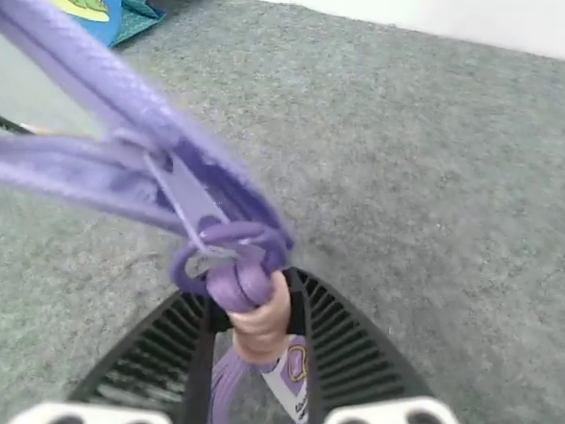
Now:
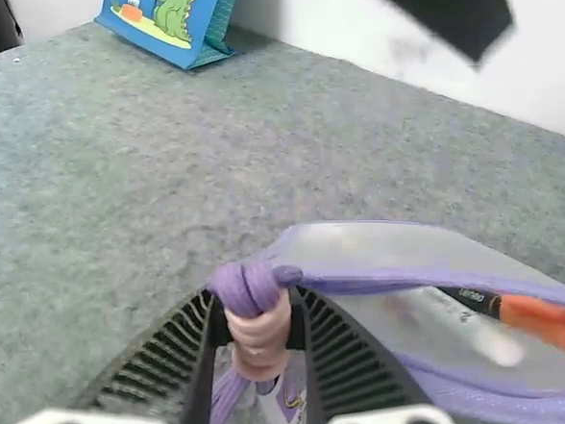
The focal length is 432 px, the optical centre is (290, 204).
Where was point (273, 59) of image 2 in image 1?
[212, 16]
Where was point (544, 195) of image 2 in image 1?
[553, 143]
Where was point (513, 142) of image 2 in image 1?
[507, 79]
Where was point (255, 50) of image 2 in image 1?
[189, 8]
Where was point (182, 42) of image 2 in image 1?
[97, 14]
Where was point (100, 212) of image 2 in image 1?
[23, 256]
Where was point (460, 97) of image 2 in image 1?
[438, 30]
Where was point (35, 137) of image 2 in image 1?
out of view
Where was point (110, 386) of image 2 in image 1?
on the gripper
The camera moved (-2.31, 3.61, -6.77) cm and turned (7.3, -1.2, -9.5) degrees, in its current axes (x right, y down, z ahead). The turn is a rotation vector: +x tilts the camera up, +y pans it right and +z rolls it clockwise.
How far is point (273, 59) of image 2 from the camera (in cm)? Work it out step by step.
In image 1: (212, 16)
Lens distortion: small
Corrected for the turn = (212, 16) rotated by (-7.3, 1.2, 9.5) degrees = (251, 70)
Parallax in x = 251 - 273 = -22 px
Pixels from centre = 251 - 290 = -39 px
Depth = (focal length × move right - pixels from centre × move ahead) / parallax = (432 × (-2.31) - (-39) × (-6.77)) / (-22) = (-997.92 - 264.03) / (-22) = -1261.95 / (-22) = 57.4 cm
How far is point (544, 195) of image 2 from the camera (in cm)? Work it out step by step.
In image 1: (553, 143)
Lens distortion: small
Corrected for the turn = (553, 143) rotated by (-7.3, 1.2, 9.5) degrees = (567, 243)
Parallax in y = 243 - 195 = 48 px
Pixels from centre = 243 - 204 = 39 px
Depth = (focal length × move down - pixels from centre × move ahead) / parallax = (432 × 3.61 - 39 × (-6.77)) / 48 = (1559.52 - (-264.03)) / 48 = 1823.55 / 48 = 38.0 cm
